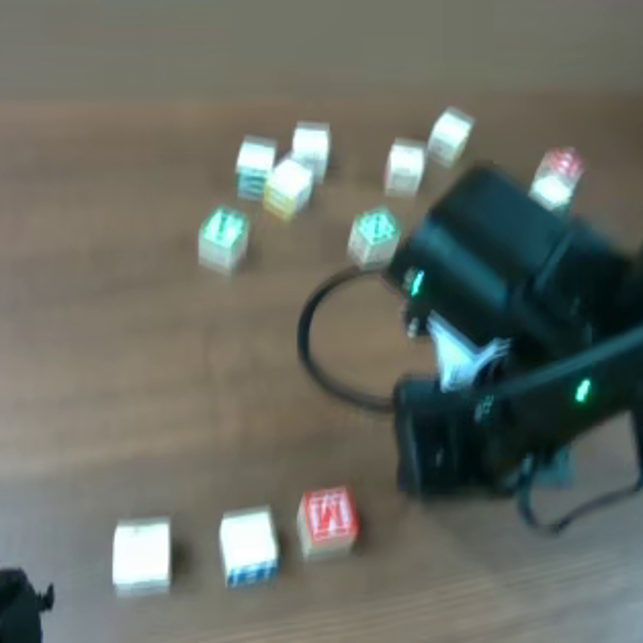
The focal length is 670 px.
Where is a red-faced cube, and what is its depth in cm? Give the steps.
Pixel: (328, 515)
Opposite edges: (323, 489), (332, 554)
Apparent size = sqrt((332 - 323)^2 + (554 - 489)^2) = 66 px
True size: about 4.3 cm
Depth = focal length * true size / apparent size = 670 * 4.3 / 66 = 43.7 cm
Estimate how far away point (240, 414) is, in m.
0.471
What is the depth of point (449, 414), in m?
0.350
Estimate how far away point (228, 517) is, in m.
0.429
